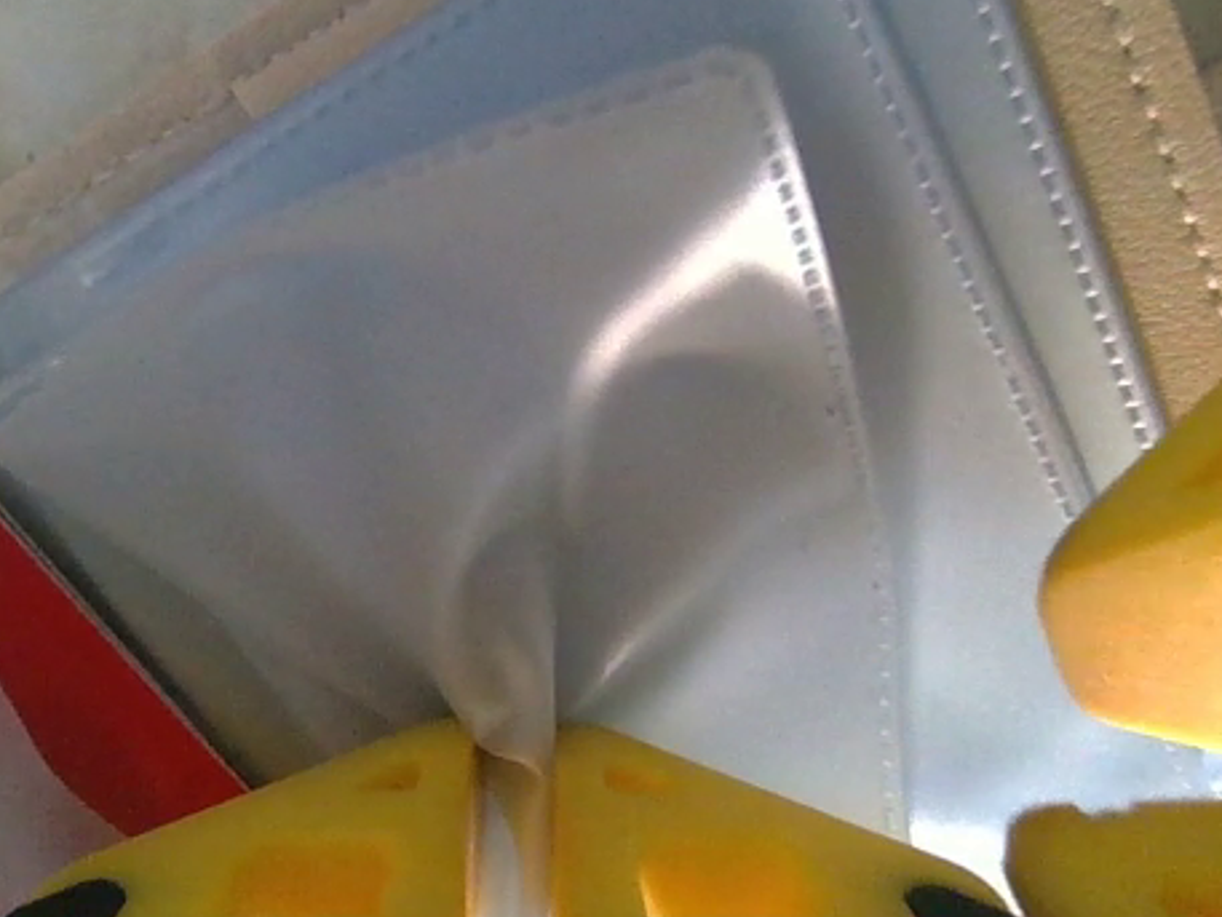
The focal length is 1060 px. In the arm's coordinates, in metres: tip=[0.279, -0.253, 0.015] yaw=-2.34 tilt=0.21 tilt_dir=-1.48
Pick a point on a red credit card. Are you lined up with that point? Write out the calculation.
Red credit card: pixel (105, 731)
Going straight down, the gripper lands at: (515, 777)
Error right in the image: about -0.033 m
Error up in the image: about 0.011 m
Image right, in the arm's axes = (cos(yaw), sin(yaw)) = (cos(-2.34), sin(-2.34)) = (-0.696, -0.718)
Image up, in the arm's axes = (-sin(yaw), cos(yaw)) = (0.718, -0.696)
Move = error right * image right + error up * image up = -0.033 * (-0.696, -0.718) + 0.011 * (0.718, -0.696) = (0.031, 0.016) m
Goal = tip + move = (0.279, -0.253) + (0.031, 0.016) = (0.310, -0.237) m
Length of the move = sqrt(0.031^2 + 0.016^2) = 0.035 m
Lined up (within 0.02 m)? 0.035 >= 0.02, so no
